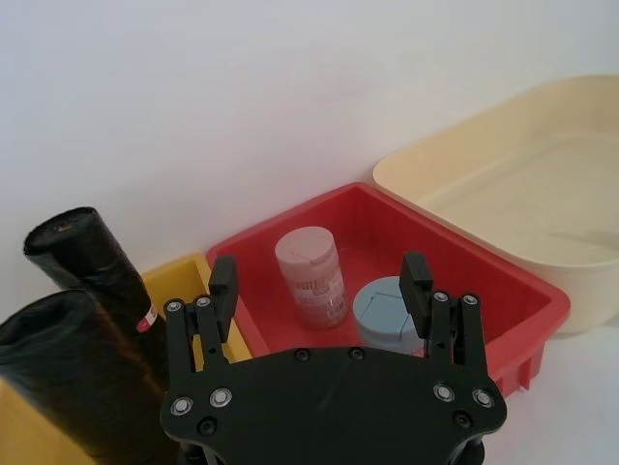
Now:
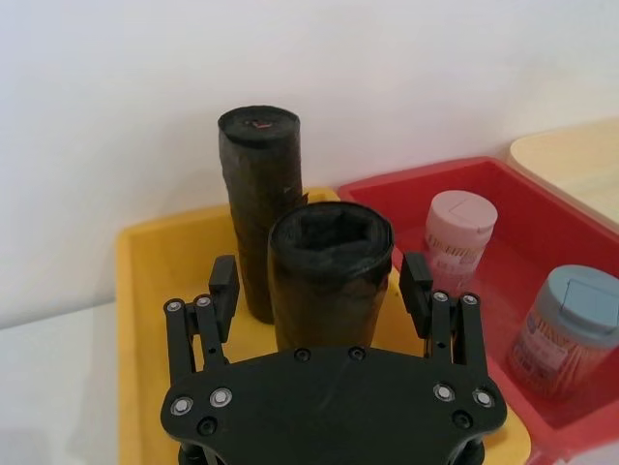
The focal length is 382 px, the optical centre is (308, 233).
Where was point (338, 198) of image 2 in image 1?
[206, 260]
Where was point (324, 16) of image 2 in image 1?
[121, 118]
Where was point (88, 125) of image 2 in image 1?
out of view
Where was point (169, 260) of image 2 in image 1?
hidden
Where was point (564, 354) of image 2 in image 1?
hidden
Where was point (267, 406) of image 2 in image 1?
on the gripper
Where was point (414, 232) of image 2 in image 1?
hidden
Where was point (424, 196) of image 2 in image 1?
hidden
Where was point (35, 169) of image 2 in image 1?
out of view
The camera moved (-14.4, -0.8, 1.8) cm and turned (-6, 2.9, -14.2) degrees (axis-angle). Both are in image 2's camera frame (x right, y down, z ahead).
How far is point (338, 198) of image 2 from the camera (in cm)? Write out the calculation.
In image 1: (206, 260)
Lens distortion: small
With the camera's turn undone = (206, 260) rotated by (6, -2.9, 14.2) degrees = (186, 192)
Parallax in x = 186 - 338 = -152 px
Pixels from centre = 186 - 308 = -122 px
Depth = (focal length * move right - pixels from centre * move ahead) / parallax = (382 * (-14.4) - (-122) * 1.8) / (-152) = (-5500.8 - (-219.6)) / (-152) = -5281.2 / (-152) = 34.7 cm
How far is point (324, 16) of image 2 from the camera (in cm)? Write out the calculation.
In image 1: (121, 118)
Lens distortion: small
With the camera's turn undone = (121, 118) rotated by (6, -2.9, 14.2) degrees = (129, 21)
Parallax in x = 129 - 324 = -195 px
Pixels from centre = 129 - 308 = -179 px
Depth = (focal length * move right - pixels from centre * move ahead) / parallax = (382 * (-14.4) - (-179) * 1.8) / (-195) = (-5500.8 - (-322.2)) / (-195) = -5178.6 / (-195) = 26.6 cm
